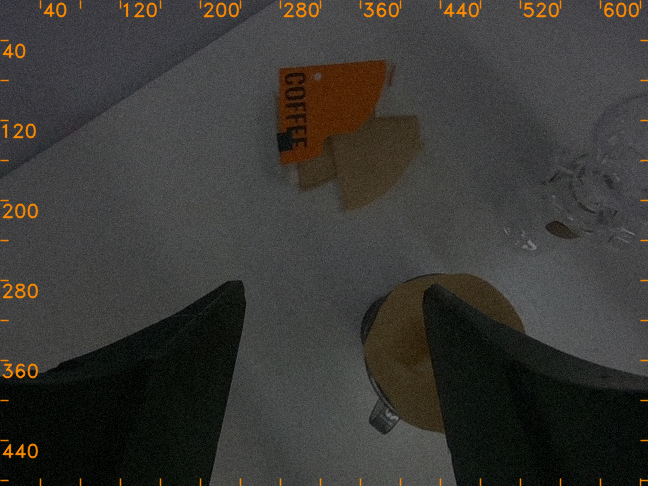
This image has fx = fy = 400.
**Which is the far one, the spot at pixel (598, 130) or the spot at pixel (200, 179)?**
spot at pixel (200, 179)

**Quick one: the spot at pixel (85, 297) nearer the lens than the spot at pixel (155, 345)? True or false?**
false

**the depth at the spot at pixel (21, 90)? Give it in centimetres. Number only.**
45.0

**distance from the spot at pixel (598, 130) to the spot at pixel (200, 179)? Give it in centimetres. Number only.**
43.0

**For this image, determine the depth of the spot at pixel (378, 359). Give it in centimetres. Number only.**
26.0

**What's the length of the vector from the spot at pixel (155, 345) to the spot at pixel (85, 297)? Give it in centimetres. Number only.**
49.1

